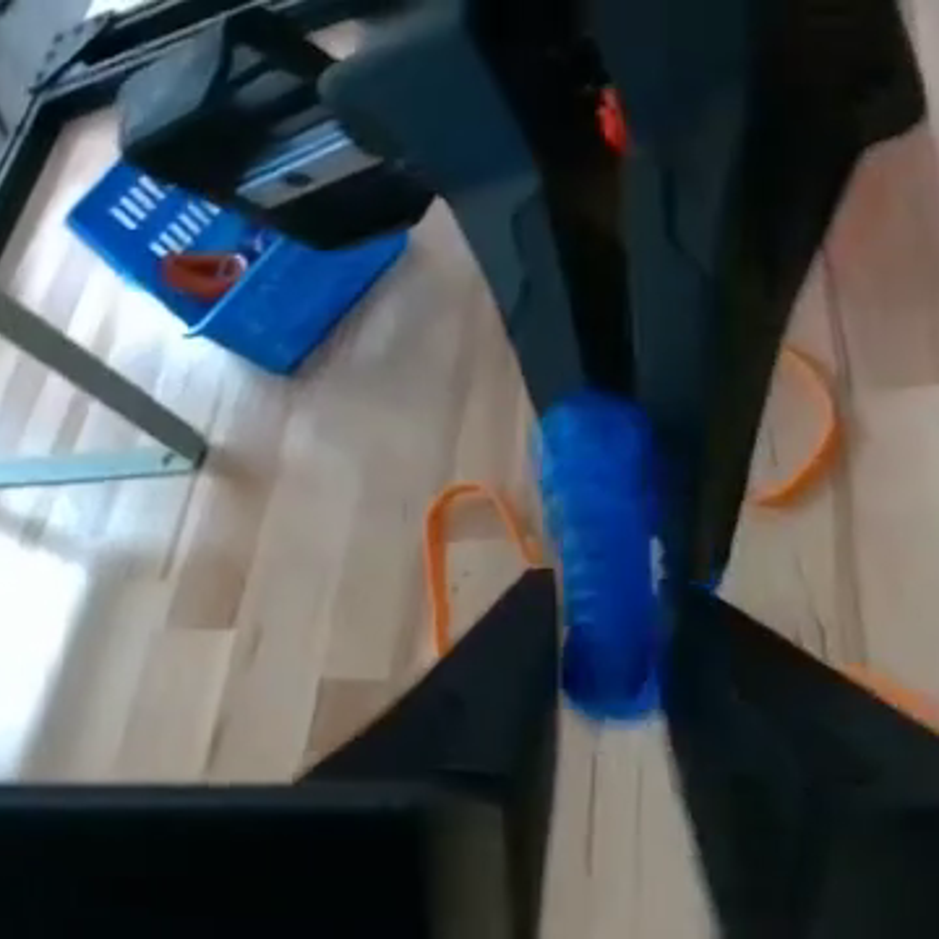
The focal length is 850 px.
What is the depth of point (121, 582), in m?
0.364
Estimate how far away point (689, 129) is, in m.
0.103
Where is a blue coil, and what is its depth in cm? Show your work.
Position in the image: (593, 429)
Edge pixels: (593, 394), (608, 717)
Apparent size = √((608 - 593)² + (717 - 394)²) = 323 px
Actual size ≈ 3.9 cm
Distance from the camera = focal length · actual size / apparent size = 850 · 3.9 / 323 = 10.3 cm
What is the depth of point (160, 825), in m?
0.035
